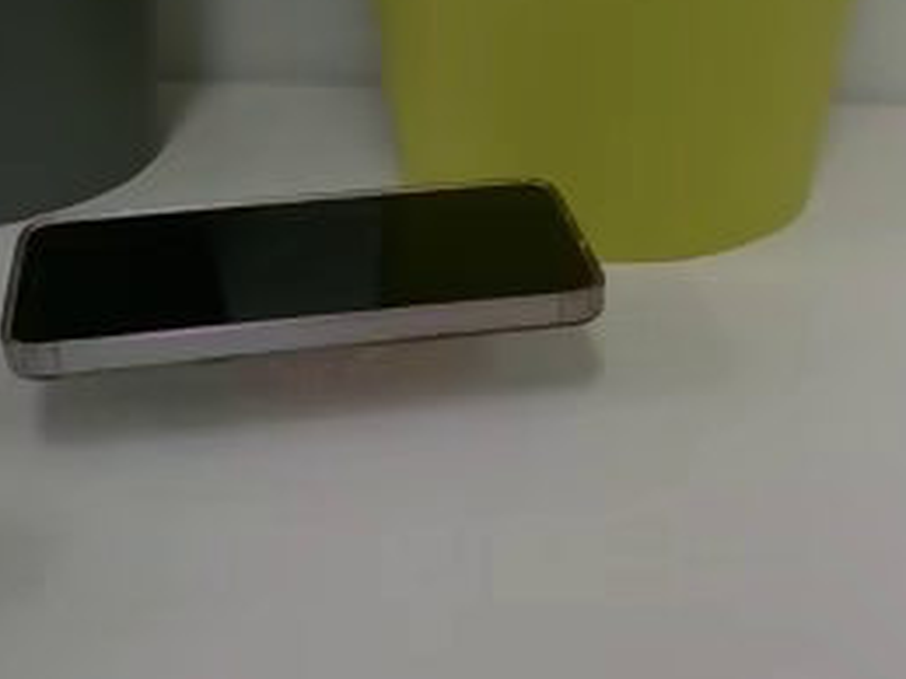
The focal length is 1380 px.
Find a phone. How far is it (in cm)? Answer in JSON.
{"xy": [522, 250], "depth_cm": 39.6}
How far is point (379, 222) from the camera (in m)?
0.41
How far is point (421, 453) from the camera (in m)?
0.38
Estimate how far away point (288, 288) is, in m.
0.38
